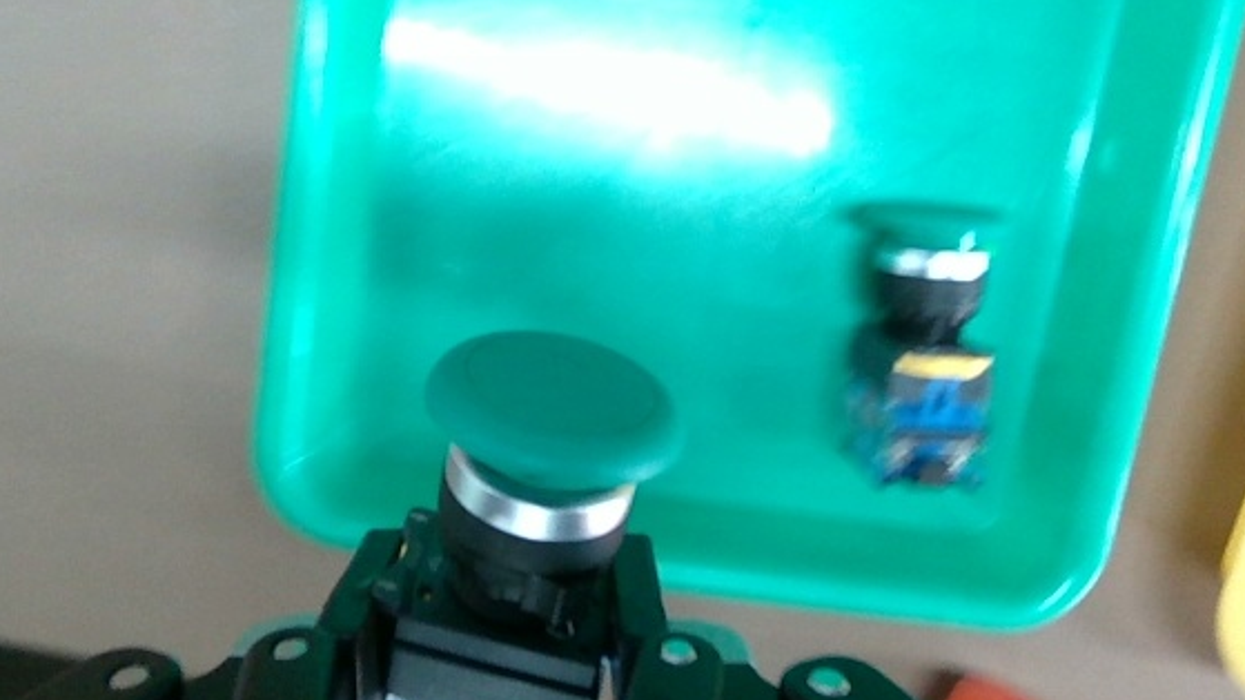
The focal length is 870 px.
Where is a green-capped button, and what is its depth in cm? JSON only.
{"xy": [555, 411], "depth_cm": 14.0}
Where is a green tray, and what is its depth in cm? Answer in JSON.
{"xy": [660, 1], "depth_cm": 25.0}
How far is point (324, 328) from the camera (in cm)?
25.1
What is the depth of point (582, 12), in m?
0.251
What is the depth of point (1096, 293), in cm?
25.5
